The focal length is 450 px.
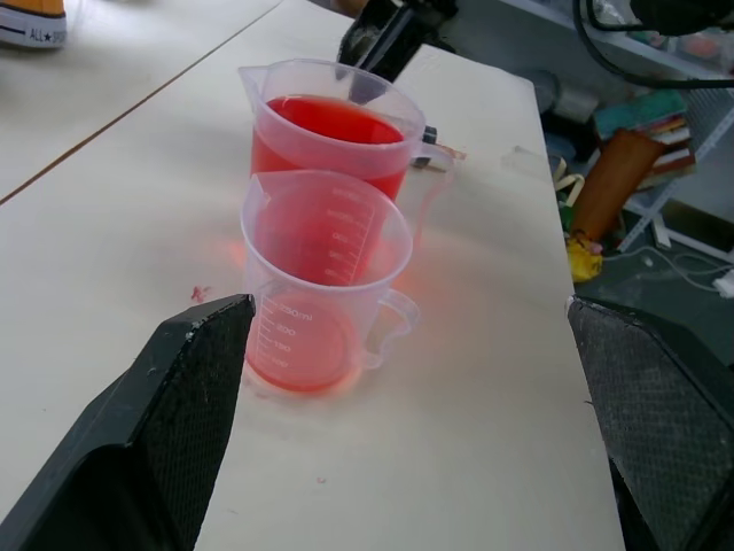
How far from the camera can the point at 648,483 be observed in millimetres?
71

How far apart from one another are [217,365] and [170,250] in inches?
8.45

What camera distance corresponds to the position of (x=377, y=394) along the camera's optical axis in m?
0.24

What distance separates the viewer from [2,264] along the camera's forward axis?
0.23 m

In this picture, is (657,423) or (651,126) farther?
(651,126)

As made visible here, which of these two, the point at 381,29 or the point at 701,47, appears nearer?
the point at 381,29

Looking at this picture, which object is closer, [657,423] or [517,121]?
[657,423]

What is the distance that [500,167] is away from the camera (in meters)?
0.46

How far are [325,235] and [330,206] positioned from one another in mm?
17

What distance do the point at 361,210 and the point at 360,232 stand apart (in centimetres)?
1.2

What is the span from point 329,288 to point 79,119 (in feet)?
0.93

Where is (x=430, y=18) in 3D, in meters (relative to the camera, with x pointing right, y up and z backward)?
(0.040, 0.165, -0.285)

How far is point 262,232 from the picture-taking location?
0.21 m

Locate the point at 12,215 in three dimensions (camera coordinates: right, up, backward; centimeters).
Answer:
(-20.4, 3.6, -25.5)

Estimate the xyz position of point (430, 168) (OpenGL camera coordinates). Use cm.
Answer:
(5.8, 10.1, -41.5)

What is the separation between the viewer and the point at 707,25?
0.26 metres

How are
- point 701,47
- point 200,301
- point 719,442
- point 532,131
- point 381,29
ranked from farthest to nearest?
1. point 701,47
2. point 532,131
3. point 381,29
4. point 200,301
5. point 719,442

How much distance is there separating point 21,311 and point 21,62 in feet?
0.87

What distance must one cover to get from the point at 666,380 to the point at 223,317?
74 millimetres

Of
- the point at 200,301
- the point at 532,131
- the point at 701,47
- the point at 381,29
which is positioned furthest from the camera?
the point at 701,47

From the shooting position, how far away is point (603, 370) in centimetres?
8.7

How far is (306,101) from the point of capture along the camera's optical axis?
0.27 m

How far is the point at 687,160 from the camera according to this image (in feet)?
4.39
